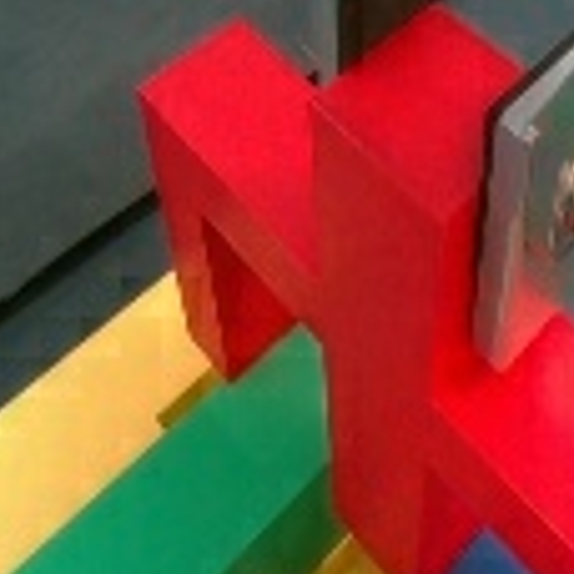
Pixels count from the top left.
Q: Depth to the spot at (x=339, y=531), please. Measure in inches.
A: Roughly 9.3 in
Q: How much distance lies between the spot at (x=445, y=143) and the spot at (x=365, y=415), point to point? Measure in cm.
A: Roughly 5.2 cm
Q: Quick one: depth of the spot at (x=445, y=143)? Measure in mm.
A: Roughly 125 mm
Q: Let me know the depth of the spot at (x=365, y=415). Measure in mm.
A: Roughly 160 mm
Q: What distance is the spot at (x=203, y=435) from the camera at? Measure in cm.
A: Roughly 21.8 cm
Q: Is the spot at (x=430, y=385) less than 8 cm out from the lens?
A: No
